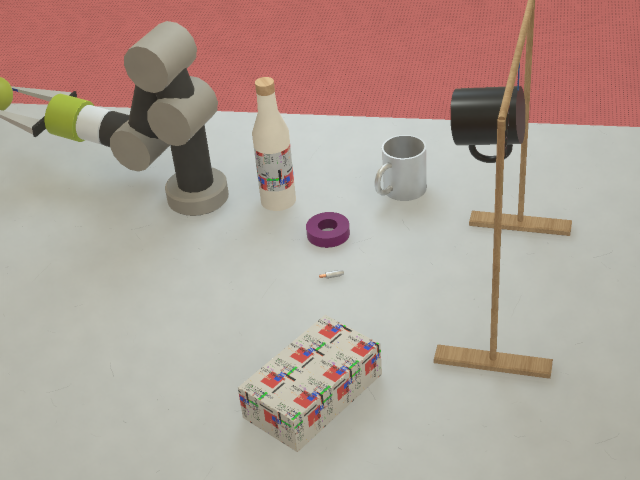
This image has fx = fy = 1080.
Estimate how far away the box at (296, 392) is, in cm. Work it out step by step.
True size ≈ 18.7 cm
Edge pixels: (259, 427), (360, 333)
Apparent size = sqrt((360 - 259)^2 + (427 - 333)^2) = 138 px
Distance from the camera = focal length * true size / apparent size = 1080 * 18.7 / 138 = 146.3 cm
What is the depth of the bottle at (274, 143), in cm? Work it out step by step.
True size ≈ 5.7 cm
Edge pixels: (254, 146), (289, 141)
Apparent size = sqrt((289 - 254)^2 + (146 - 141)^2) = 35 px
Distance from the camera = focal length * true size / apparent size = 1080 * 5.7 / 35 = 175.9 cm
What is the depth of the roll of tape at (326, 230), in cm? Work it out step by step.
True size ≈ 6.9 cm
Edge pixels: (306, 230), (349, 230)
Apparent size = 349 - 306 = 43 px
Distance from the camera = focal length * true size / apparent size = 1080 * 6.9 / 43 = 173.3 cm
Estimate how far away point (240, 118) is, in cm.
205.9
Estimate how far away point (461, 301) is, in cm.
160.7
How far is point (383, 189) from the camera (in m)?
1.800
